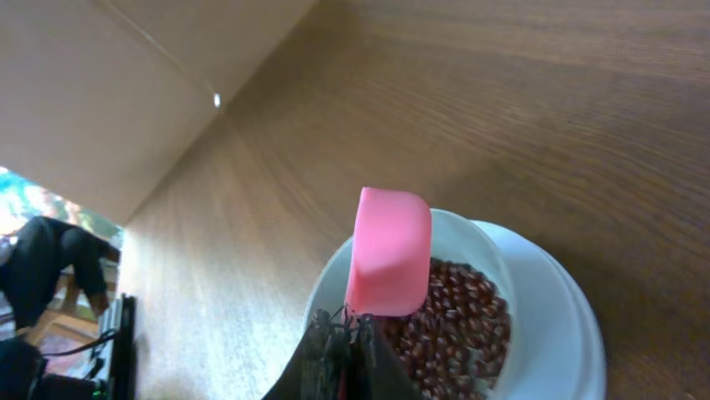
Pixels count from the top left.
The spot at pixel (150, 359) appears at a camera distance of 471 millimeters.
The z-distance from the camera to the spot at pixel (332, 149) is 467 millimeters.
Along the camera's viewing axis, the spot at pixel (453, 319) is 196 millimeters out.
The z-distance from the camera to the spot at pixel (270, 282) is 398 millimeters.
